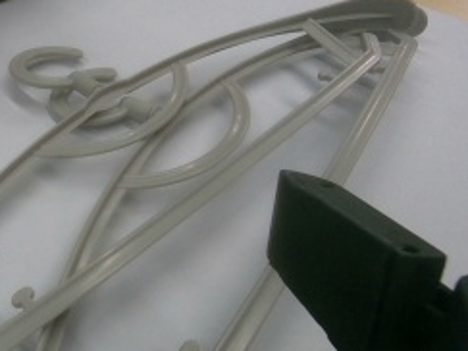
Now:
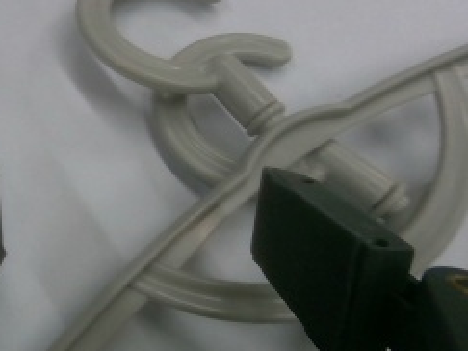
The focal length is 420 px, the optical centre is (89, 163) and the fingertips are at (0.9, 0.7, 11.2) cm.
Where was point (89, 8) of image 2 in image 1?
[15, 65]
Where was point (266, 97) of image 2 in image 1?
[96, 84]
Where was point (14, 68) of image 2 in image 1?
out of view
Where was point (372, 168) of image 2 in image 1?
[144, 103]
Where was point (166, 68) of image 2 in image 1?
[50, 80]
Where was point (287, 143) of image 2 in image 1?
[103, 98]
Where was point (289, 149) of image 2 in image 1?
[105, 101]
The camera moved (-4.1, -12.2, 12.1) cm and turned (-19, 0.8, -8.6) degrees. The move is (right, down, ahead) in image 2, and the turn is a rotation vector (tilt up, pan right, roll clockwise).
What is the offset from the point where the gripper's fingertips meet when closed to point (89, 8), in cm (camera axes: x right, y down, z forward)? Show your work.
In image 1: (15, 65)
Lens distortion: small
Without the rotation = (15, 65) rotated by (19, -0.8, 8.6) degrees = (27, -114)
Shift in y = -114 − 8 = -122 px
Pixels from centre = -114 − 163 = -277 px
Depth = (focal length × move down − pixels from centre × move ahead) / shift = (420 × (-12.2) − (-277) × 12.1) / (-122) = (-5124 − (-3351.7)) / (-122) = -1772.3 / (-122) = 14.5 cm
Right of the camera = (x − centre x) × depth / focal length = (89 − 89) × 14.5 / 420 = 0.0 cm
Down from the camera = (y − centre y) × depth / focal length = (8 − 163) × 14.5 / 420 = -5.4 cm
From the fingertips = (right, down, depth) − fingertips = (0.0, -5.4, 14.5) − (0.9, 0.7, 11.2) = (-0.9, -6.1, 3.3) cm
Would the fingertips close on that exact spot? no
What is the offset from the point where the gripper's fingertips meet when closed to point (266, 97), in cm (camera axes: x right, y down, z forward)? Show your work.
In image 1: (96, 84)
Lens distortion: small
Without the rotation = (96, 84) rotated by (19, -0.8, 8.6) degrees = (115, -74)
Shift in y = -74 − 97 = -171 px
Pixels from centre = -74 − 163 = -237 px
Depth = (focal length × move down − pixels from centre × move ahead) / shift = (420 × (-12.2) − (-237) × 12.1) / (-171) = (-5124 − (-2867.7)) / (-171) = -2256.3 / (-171) = 13.2 cm
Right of the camera = (x − centre x) × depth / focal length = (266 − 89) × 13.2 / 420 = 5.6 cm
Down from the camera = (y − centre y) × depth / focal length = (97 − 163) × 13.2 / 420 = -2.1 cm
From the fingertips = (right, down, depth) − fingertips = (5.6, -2.1, 13.2) − (0.9, 0.7, 11.2) = (4.7, -2.8, 2.0) cm
Would the fingertips close on that exact spot? no
